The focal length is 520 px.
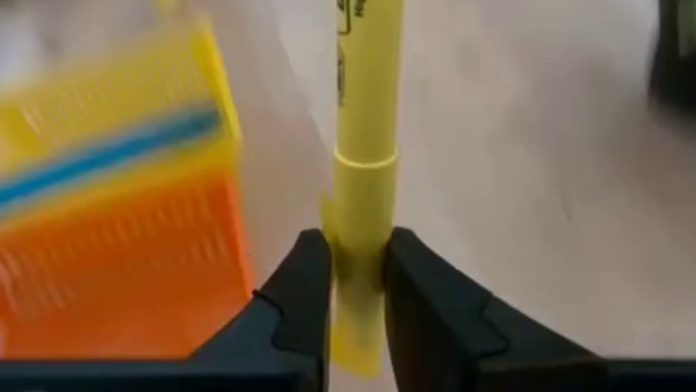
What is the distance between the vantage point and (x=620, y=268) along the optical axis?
0.25 m

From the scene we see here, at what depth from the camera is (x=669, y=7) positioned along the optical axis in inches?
10.43

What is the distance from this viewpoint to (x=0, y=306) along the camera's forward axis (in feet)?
0.83

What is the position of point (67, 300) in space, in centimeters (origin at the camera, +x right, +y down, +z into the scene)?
(-15.0, 5.6, 26.6)

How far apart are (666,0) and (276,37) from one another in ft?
0.82

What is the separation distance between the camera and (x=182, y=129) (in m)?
0.31

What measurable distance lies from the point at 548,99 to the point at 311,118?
5.78 inches

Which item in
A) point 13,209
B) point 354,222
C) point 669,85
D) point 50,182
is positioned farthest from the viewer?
point 669,85

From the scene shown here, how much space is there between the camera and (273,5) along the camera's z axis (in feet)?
1.37

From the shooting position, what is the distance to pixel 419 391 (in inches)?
3.20

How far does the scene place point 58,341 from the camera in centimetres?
25.4

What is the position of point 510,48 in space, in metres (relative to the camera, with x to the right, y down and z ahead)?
(0.109, -0.100, 0.352)

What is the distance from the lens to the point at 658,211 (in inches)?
10.57

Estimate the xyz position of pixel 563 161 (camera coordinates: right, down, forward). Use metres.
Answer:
(0.118, -0.019, 0.292)

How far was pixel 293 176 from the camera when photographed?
306mm

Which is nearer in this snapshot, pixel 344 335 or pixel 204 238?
pixel 344 335

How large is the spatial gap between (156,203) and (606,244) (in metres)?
0.22

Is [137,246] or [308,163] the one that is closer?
[137,246]

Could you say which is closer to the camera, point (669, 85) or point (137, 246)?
point (137, 246)

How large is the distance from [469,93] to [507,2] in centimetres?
10.2

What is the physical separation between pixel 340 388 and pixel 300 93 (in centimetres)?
19.6

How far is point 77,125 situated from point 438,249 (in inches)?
9.66

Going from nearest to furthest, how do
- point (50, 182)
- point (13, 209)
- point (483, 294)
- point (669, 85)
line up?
point (483, 294)
point (13, 209)
point (50, 182)
point (669, 85)
